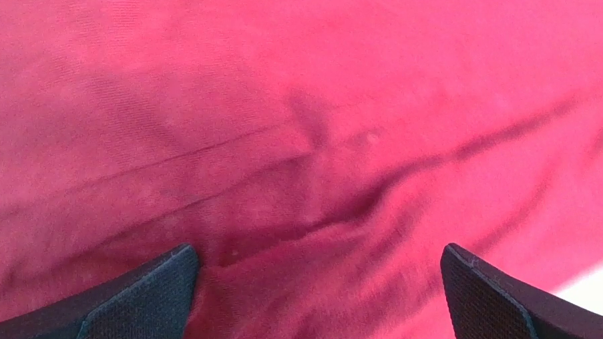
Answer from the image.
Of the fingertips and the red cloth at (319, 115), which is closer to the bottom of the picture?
the fingertips

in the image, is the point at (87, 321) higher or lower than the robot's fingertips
lower

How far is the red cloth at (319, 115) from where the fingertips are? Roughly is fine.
53 mm

